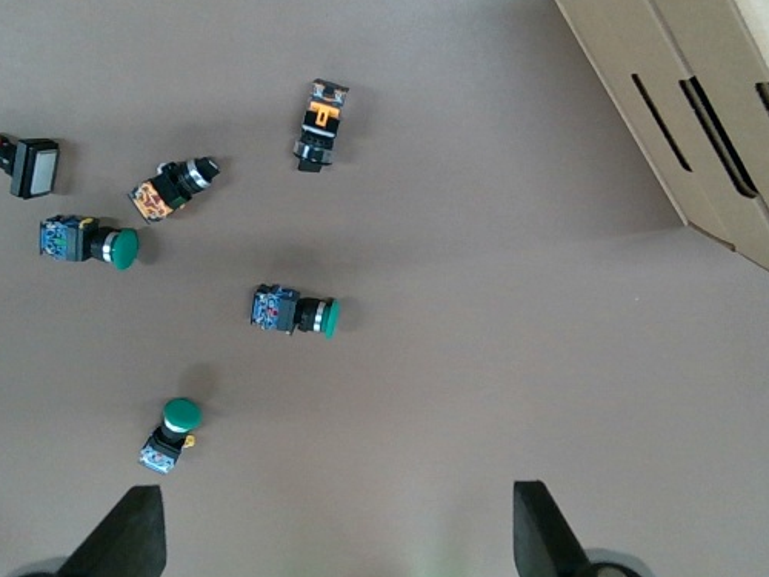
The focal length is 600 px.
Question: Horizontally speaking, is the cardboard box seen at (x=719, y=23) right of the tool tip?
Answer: yes

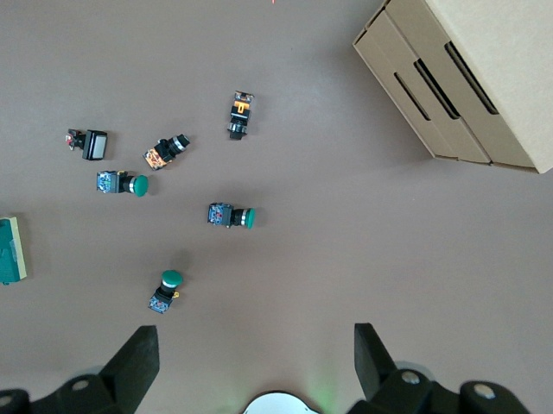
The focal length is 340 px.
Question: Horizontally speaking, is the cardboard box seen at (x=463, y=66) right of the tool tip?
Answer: yes

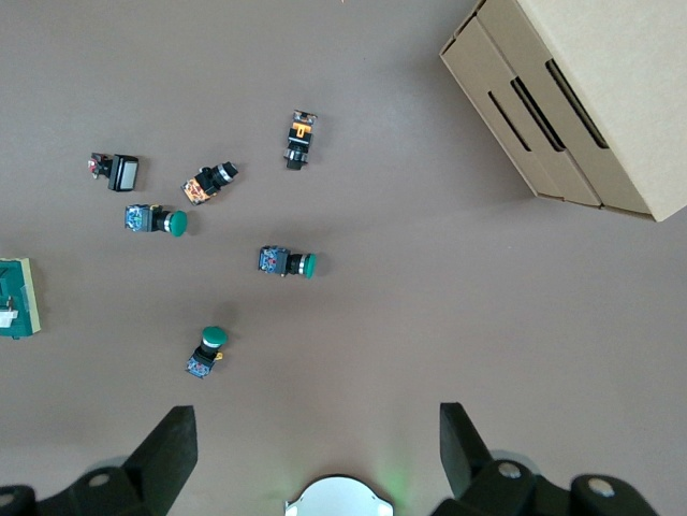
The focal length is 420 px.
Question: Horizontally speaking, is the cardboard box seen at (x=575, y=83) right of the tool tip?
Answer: yes

